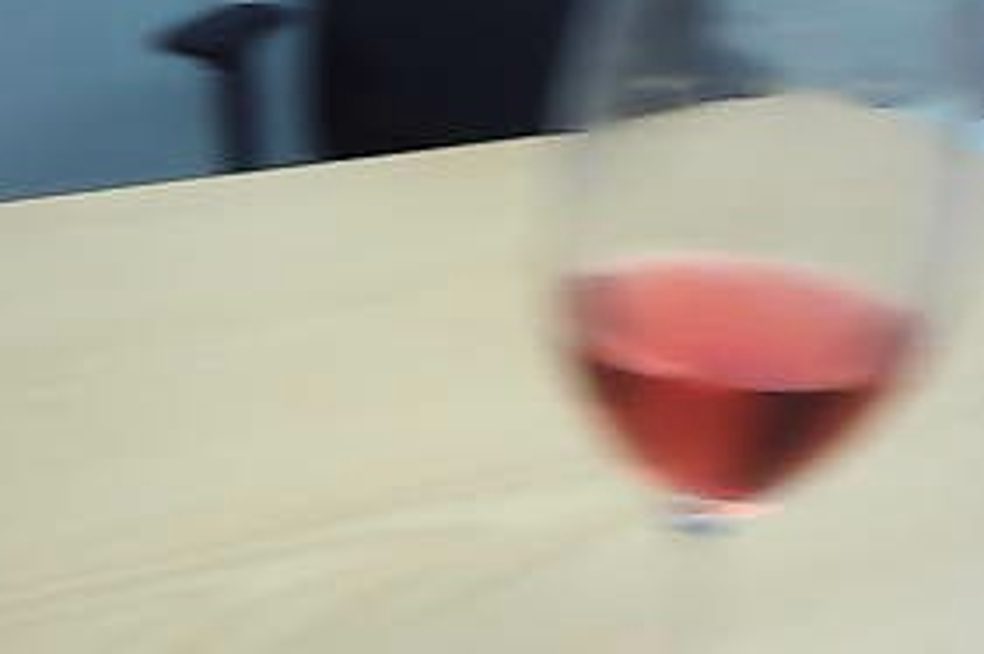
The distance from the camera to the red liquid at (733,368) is 266 mm.
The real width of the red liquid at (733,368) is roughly 52 mm.
